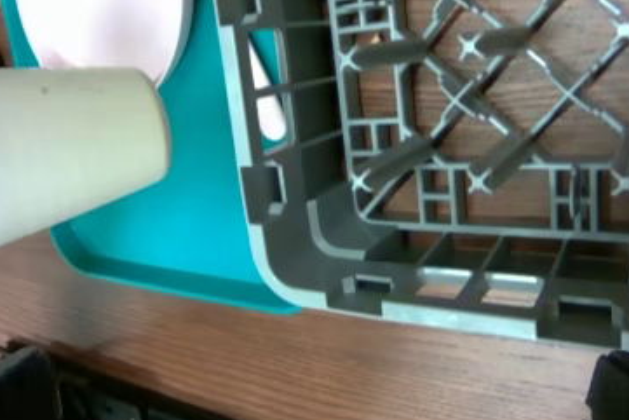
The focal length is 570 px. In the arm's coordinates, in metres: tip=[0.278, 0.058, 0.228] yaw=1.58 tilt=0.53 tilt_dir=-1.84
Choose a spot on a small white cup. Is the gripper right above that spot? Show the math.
Small white cup: pixel (60, 129)
Where the gripper would land: (548, 131)
Error right in the image: about -0.160 m
Error up in the image: about 0.012 m
Image right, in the arm's axes = (cos(yaw), sin(yaw)) = (cos(1.58), sin(1.58)) = (-0.009, 1.000)
Image up, in the arm's axes = (-sin(yaw), cos(yaw)) = (-1.000, -0.009)
Move = error right * image right + error up * image up = -0.160 * (-0.009, 1.000) + 0.012 * (-1.000, -0.009) = (-0.011, -0.160) m
Goal = tip + move = (0.278, 0.058) + (-0.011, -0.160) = (0.267, -0.102) m
Length of the move = sqrt((-0.011)^2 + (-0.160)^2) = 0.160 m
Lined up (within 0.02 m)? 0.160 >= 0.02, so no
